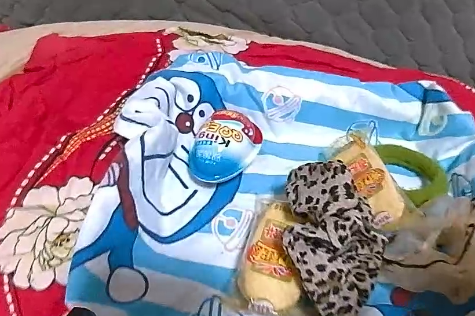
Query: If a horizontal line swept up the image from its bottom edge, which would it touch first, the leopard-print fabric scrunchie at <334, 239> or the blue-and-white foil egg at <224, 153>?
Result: the leopard-print fabric scrunchie
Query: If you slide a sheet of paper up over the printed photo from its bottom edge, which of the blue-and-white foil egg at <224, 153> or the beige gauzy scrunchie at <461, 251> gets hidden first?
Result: the beige gauzy scrunchie
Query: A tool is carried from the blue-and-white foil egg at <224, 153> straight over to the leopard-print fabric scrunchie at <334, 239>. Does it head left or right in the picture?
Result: right
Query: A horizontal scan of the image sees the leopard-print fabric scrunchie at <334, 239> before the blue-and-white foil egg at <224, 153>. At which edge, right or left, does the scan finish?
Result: left
